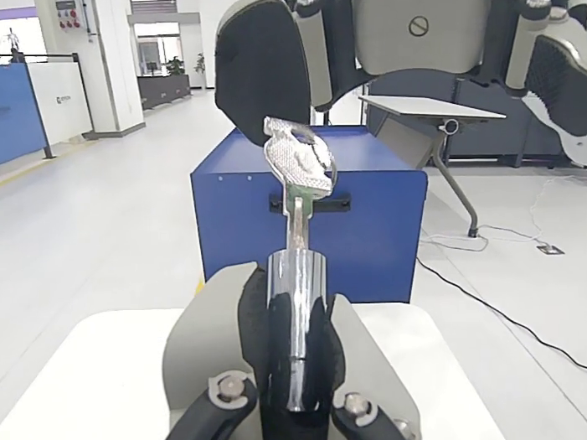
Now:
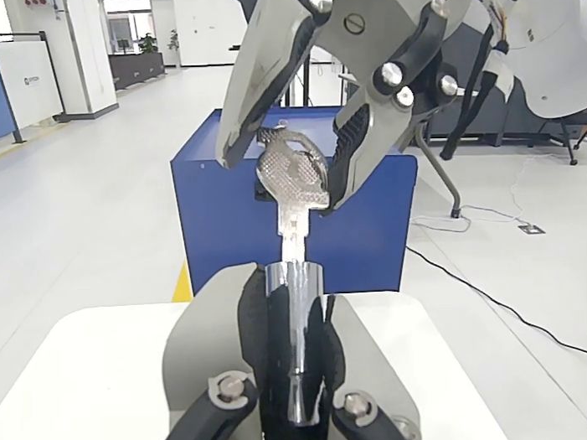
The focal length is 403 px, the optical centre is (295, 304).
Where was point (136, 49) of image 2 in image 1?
[163, 71]
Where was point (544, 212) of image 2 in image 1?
[564, 232]
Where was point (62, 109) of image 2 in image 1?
[91, 127]
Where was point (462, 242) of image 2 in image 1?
[479, 261]
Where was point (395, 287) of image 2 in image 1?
[405, 298]
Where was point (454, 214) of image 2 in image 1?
[471, 234]
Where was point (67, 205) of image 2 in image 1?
[92, 218]
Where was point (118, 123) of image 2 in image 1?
[144, 141]
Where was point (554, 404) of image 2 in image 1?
[570, 425]
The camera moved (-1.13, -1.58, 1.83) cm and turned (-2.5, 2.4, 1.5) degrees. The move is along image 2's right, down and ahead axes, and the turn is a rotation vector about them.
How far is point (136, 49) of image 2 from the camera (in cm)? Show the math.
Same point in image 1: (163, 71)
Lens distortion: too large to triangulate
Depth ≈ 641.4 cm
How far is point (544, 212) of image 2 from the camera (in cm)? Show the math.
Same point in image 1: (564, 232)
Lens distortion: too large to triangulate
Depth ≈ 264.7 cm
